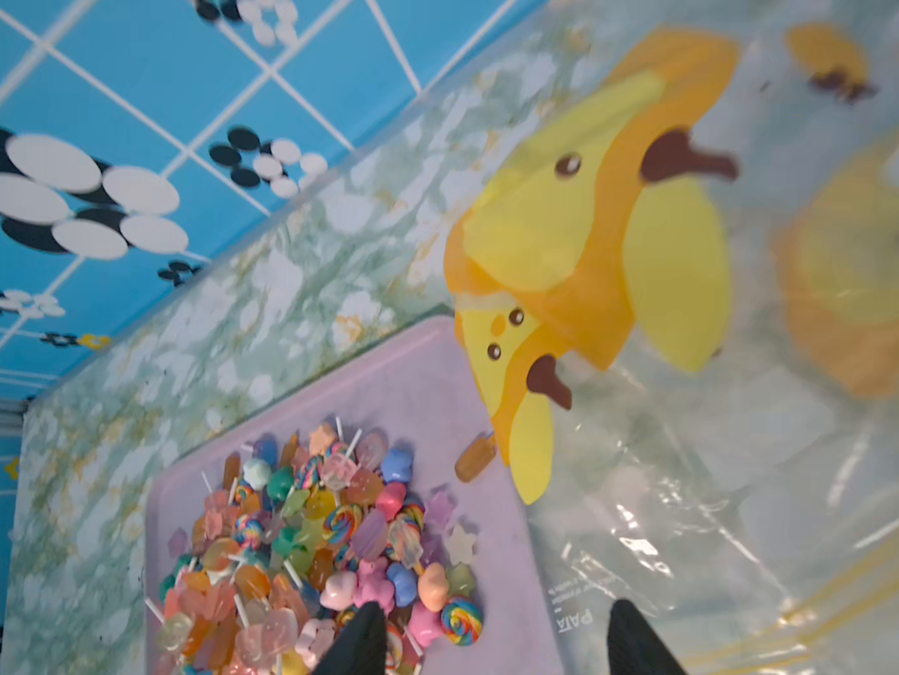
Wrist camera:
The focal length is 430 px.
To get my fingers lined up with the tray at pixel (498,670), which way and how far do I move sideways?
right 0.7 cm
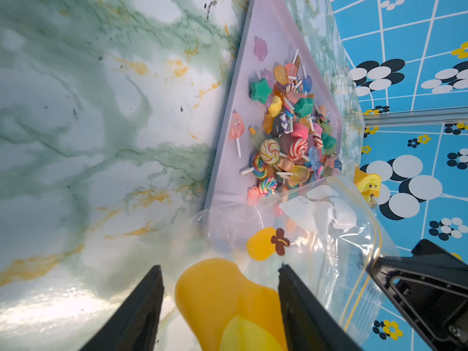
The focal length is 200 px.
To get my fingers lined up with the candies at pixel (288,137), which way and how far do I move sideways?
[A] right 8.5 cm
[B] left 8.5 cm
[A] right 8.5 cm
